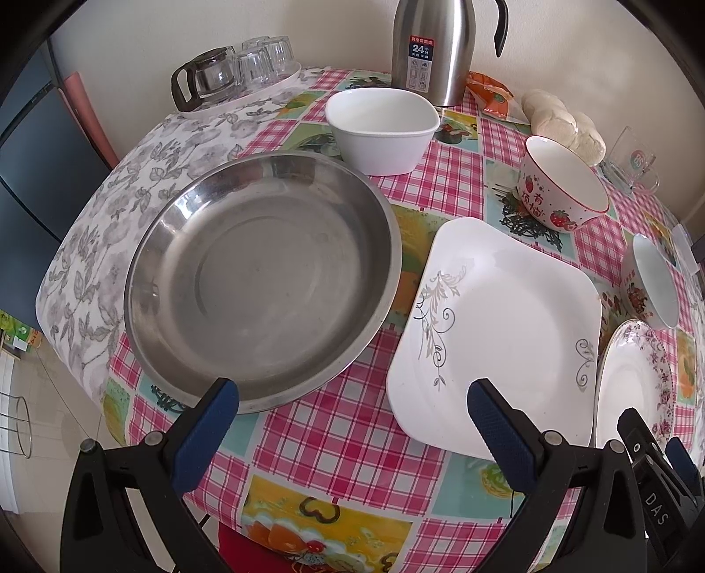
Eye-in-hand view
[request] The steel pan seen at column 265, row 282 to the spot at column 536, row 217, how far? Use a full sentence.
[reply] The direct distance between the steel pan seen at column 265, row 282 and the spot at column 536, row 217 works out to 10.8 in.
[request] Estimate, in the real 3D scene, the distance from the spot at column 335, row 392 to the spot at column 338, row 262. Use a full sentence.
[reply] The distance of the spot at column 335, row 392 from the spot at column 338, row 262 is about 3.9 in.
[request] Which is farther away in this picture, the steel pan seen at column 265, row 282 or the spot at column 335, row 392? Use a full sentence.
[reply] Of the steel pan seen at column 265, row 282 and the spot at column 335, row 392, the camera is farther from the steel pan seen at column 265, row 282.
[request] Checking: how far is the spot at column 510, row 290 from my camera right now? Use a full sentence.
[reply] The range from the camera to the spot at column 510, row 290 is 7.6 in.
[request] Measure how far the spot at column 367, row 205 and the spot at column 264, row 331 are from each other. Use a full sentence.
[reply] The spot at column 367, row 205 and the spot at column 264, row 331 are 5.0 in apart.
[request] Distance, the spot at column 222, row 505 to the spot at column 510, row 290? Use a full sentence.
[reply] The estimated distance from the spot at column 510, row 290 to the spot at column 222, row 505 is 11.0 in.
